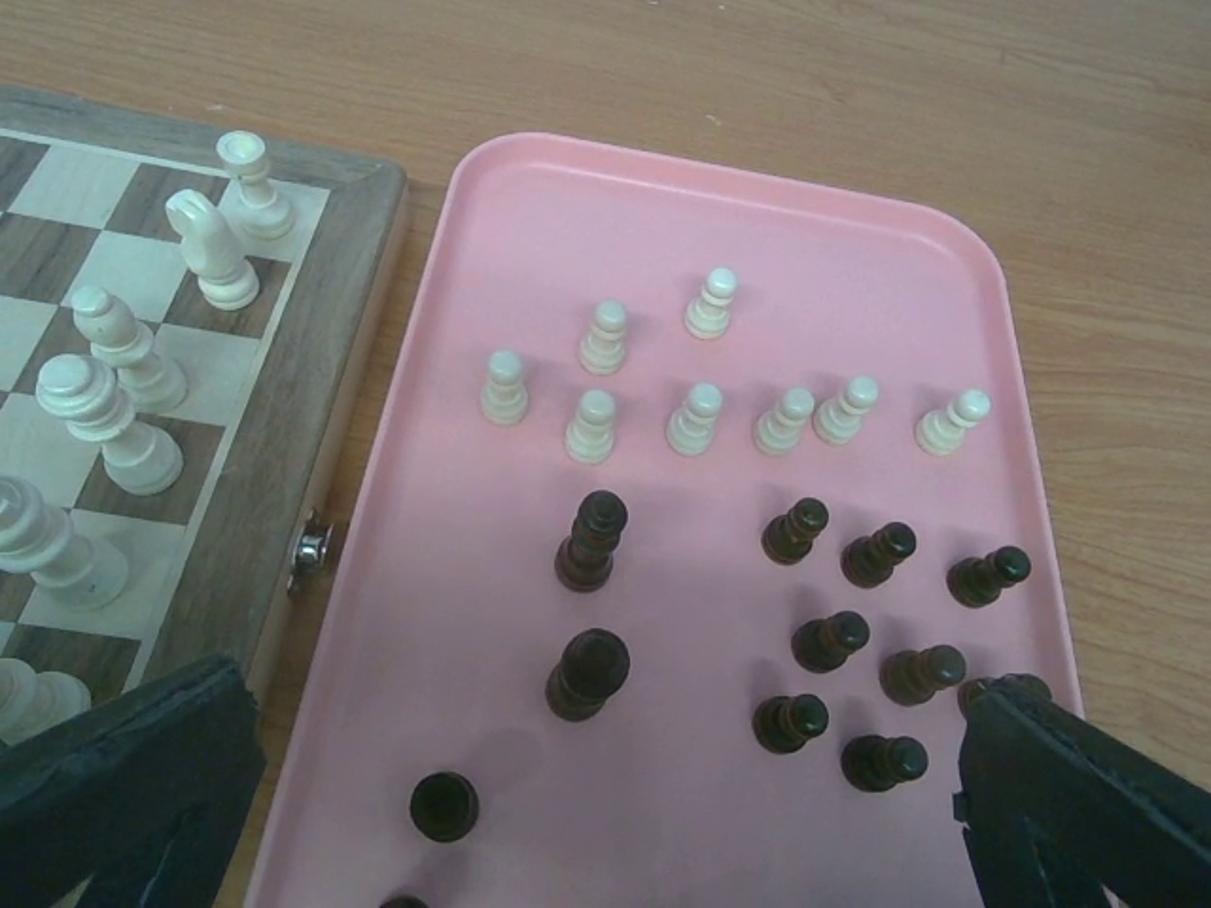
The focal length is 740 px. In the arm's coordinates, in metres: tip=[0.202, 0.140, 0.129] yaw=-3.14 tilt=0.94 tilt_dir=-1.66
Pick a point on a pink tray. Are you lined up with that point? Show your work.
Pink tray: at (653, 803)
Where the gripper would land if lowered vertically: (561, 781)
Error right in the image ≈ 0.025 m
Error up in the image ≈ -0.005 m
Image right, in the arm's axes = (cos(yaw), sin(yaw)) = (cos(-3.14), sin(-3.14)) = (-1.000, -0.002)
Image up, in the arm's axes = (-sin(yaw), cos(yaw)) = (0.002, -1.000)
Move = error right × image right + error up × image up = 0.025 × (-1.000, -0.002) + (-0.005) × (0.002, -1.000) = (-0.025, 0.005) m
Target = tip + move = (0.202, 0.140) + (-0.025, 0.005) = (0.177, 0.145) m
Distance to move = √((-0.025)² + 0.005²) = 0.025 m
Lined up (within 0.02 m)? 0.025 ≥ 0.02, so no
